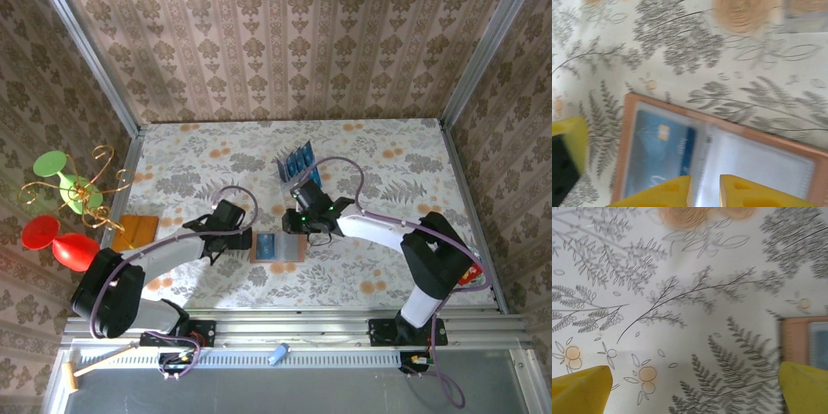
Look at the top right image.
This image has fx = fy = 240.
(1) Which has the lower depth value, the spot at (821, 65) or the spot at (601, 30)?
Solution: spot at (821, 65)
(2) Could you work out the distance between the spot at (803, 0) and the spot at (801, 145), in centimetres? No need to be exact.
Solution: 8
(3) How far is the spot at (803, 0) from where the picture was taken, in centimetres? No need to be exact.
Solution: 13
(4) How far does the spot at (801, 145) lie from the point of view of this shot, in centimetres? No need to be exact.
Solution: 14
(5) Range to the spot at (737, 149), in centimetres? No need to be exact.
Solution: 15
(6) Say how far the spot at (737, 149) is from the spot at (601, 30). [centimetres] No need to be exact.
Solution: 16
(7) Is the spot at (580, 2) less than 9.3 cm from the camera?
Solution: Nope.
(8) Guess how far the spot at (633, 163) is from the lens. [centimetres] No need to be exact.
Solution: 19
